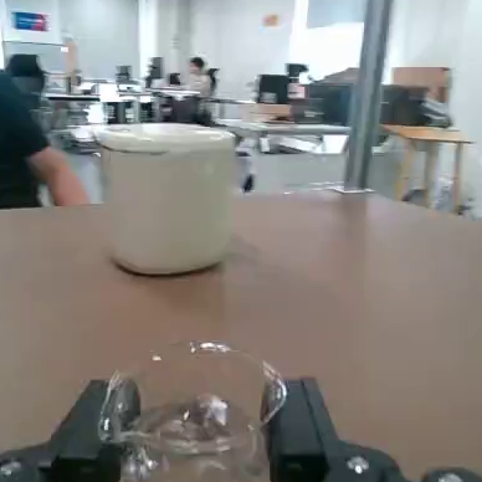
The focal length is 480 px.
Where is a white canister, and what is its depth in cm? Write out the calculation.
Position in the image: (170, 173)
Edges: (104, 199), (231, 199)
Span in the image = 231 - 104 = 127 px
Actual span ≈ 12.6 cm
Distance from the camera = focal length · actual span / span in the image = 480 · 12.6 / 127 = 47.6 cm
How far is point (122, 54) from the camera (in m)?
6.169
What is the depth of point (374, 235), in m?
0.654
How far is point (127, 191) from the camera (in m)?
0.447
